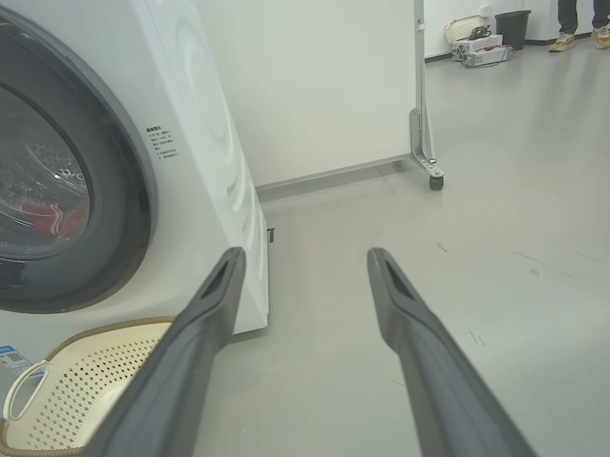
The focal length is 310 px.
distance camera to the point at [58, 252]: 507 mm.
depth of the point at [55, 151]: 488 mm.
3D distance between the point at [487, 235] and the point at [55, 151]: 952 mm.
camera range to the point at [290, 341]: 660 mm.
lens-to-point at [288, 287] distance: 807 mm.
the point at [318, 417] distance from lens: 514 mm.
